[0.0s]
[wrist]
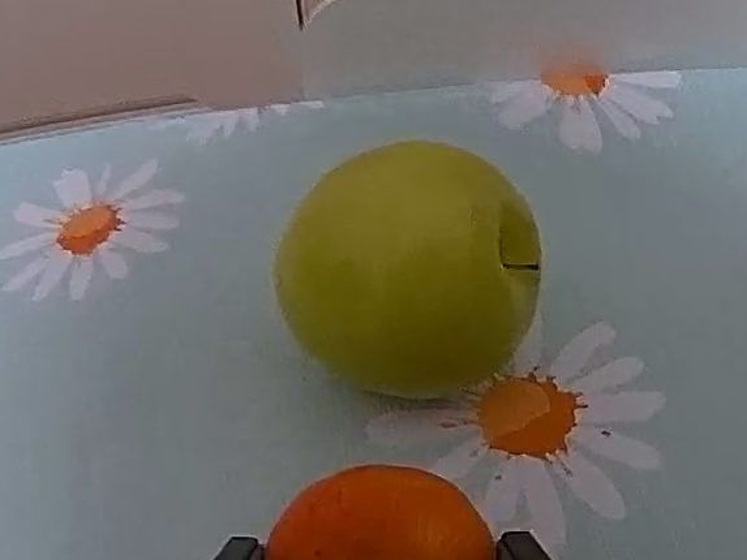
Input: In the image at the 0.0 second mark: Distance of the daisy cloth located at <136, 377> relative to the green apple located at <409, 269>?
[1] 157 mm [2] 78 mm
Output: [2]
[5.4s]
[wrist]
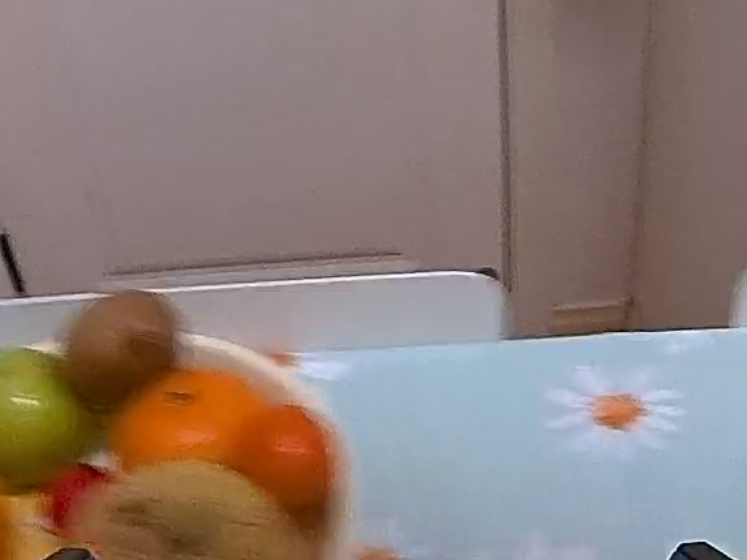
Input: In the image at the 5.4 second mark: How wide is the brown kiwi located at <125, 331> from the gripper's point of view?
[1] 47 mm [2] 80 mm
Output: [1]
